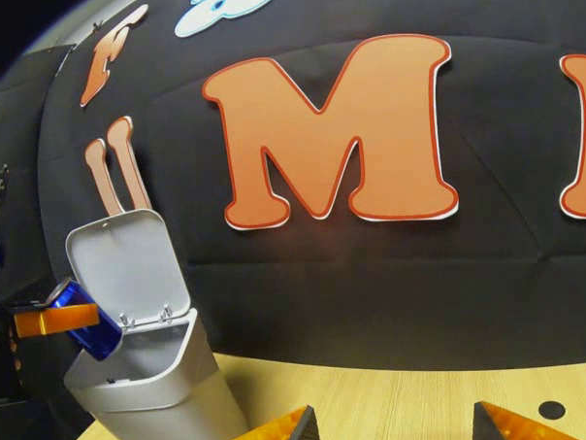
### What depth would a depth sensor at the camera report for the spot at pixel column 158, row 308?
56.0 centimeters, roughly.

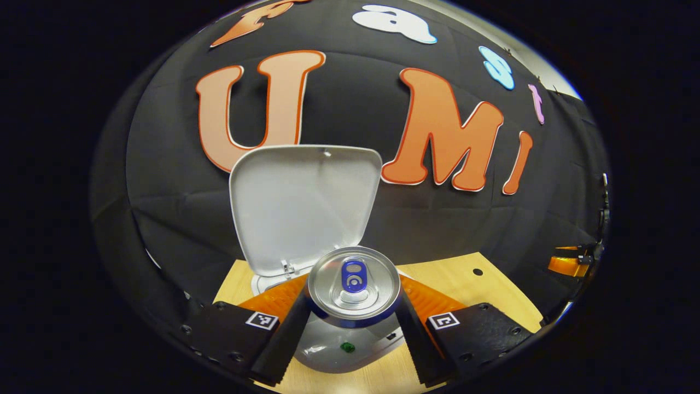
### What depth would a depth sensor at the camera report for the spot at pixel column 411, row 220?
48.4 centimeters, roughly.

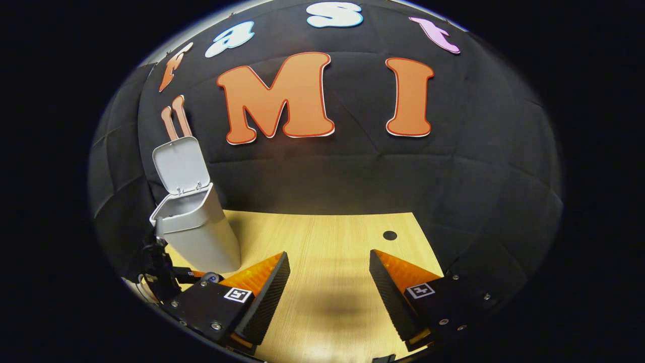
### What depth would a depth sensor at the camera report for the spot at pixel column 398, row 298?
7.0 centimeters, roughly.

